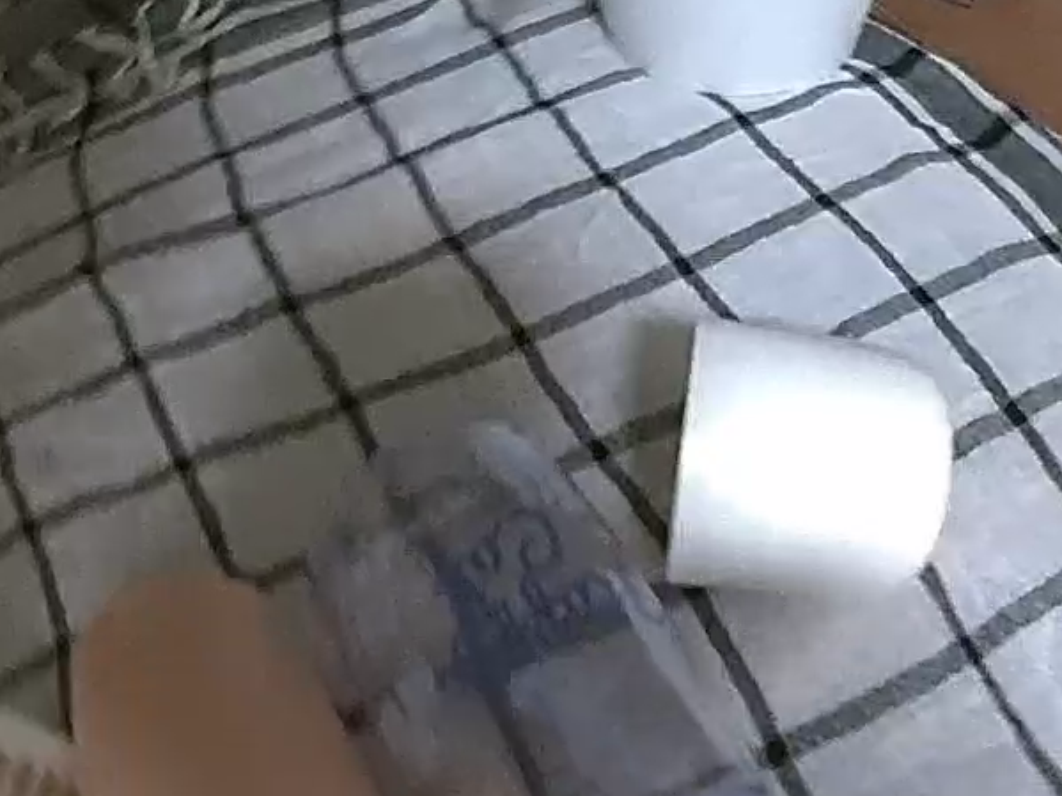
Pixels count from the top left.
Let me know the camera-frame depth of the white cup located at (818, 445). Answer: The depth is 0.246 metres.
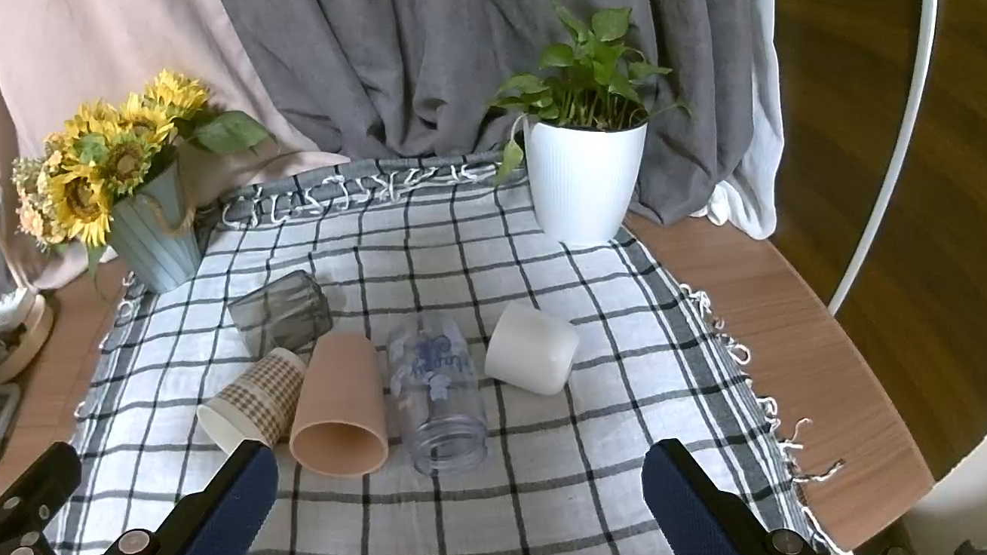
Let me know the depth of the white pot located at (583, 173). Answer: The depth is 0.462 metres.
